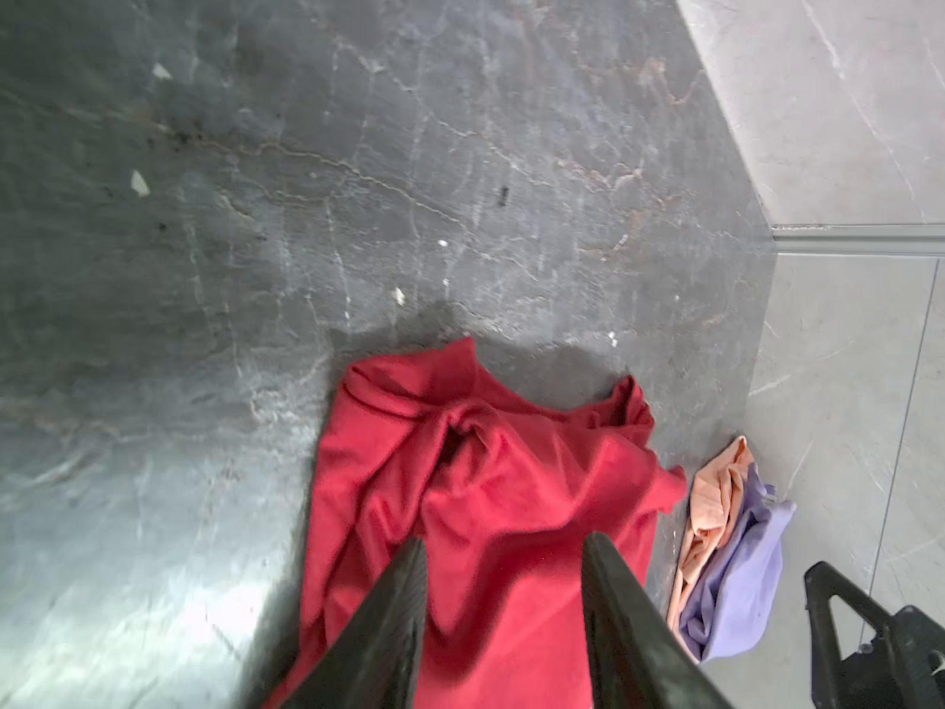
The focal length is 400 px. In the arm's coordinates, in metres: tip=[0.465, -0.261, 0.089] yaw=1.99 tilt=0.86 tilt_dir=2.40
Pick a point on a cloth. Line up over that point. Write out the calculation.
Cloth: pixel (468, 468)
Going straight down, the gripper lands at: (380, 484)
Gap right in the image ≈ 0.022 m
Gap up in the image ≈ 0.003 m
Image right, in the arm's axes = (cos(yaw), sin(yaw)) = (cos(1.99), sin(1.99)) = (-0.407, 0.913)
Image up, in the arm's axes = (-sin(yaw), cos(yaw)) = (-0.913, -0.407)
Move = gap right × image right + gap up × image up = 0.022 × (-0.407, 0.913) + 0.003 × (-0.913, -0.407) = (-0.012, 0.019) m
Target = tip + move = (0.465, -0.261) + (-0.012, 0.019) = (0.453, -0.242) m
Distance to move = √((-0.012)² + 0.019²) = 0.022 m
Lined up to begin with (within 0.02 m)? 0.022 ≥ 0.02, so no
